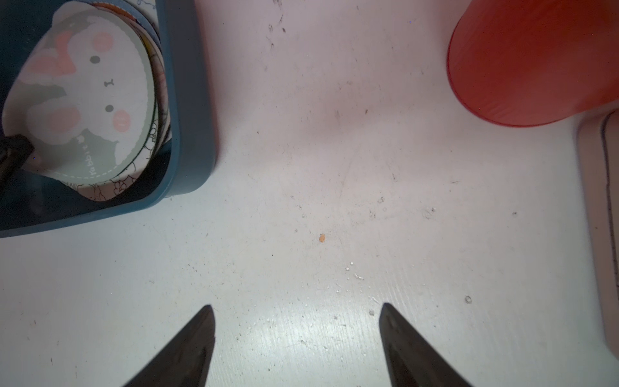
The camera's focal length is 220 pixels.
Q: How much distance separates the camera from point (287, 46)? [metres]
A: The depth at point (287, 46) is 0.219 metres.
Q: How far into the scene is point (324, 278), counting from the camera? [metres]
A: Point (324, 278) sits 0.211 metres from the camera.
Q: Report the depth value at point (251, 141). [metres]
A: Point (251, 141) sits 0.230 metres from the camera.
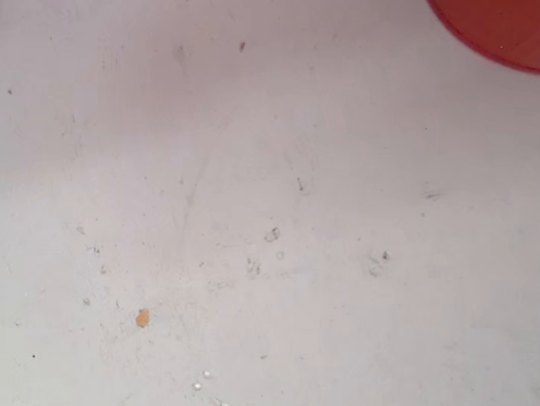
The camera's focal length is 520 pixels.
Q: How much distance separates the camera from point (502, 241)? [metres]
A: The depth at point (502, 241) is 0.235 metres.
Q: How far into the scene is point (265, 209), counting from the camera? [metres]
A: Point (265, 209) sits 0.232 metres from the camera.
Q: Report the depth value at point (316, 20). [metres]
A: Point (316, 20) sits 0.241 metres from the camera.
